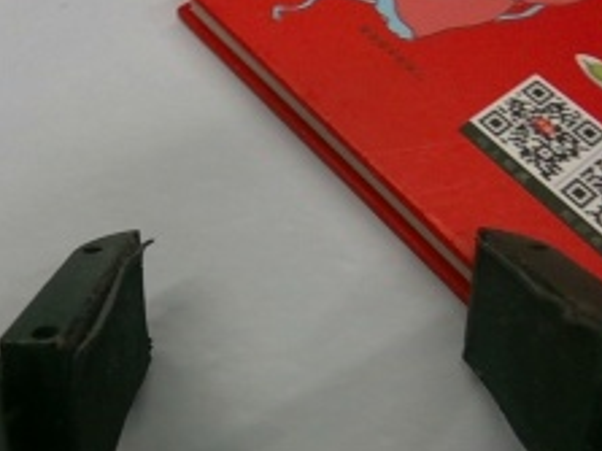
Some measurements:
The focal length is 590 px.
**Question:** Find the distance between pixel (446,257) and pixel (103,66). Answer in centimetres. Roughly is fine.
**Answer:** Around 9 cm

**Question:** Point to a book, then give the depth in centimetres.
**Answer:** (557,79), 11 cm

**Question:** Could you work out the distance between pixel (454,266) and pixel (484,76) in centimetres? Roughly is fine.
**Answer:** Around 4 cm

